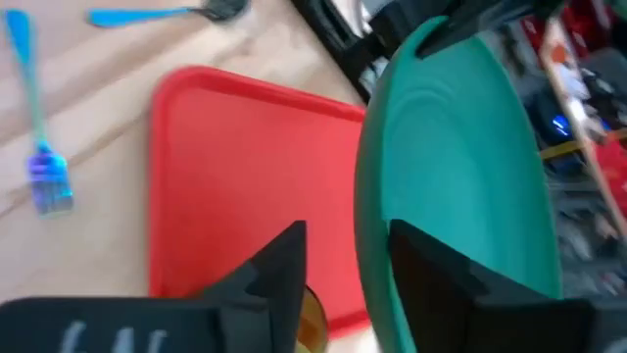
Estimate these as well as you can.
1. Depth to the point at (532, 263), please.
230 millimeters
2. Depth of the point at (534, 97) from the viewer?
2621 millimeters
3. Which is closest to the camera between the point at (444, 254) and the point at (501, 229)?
the point at (444, 254)
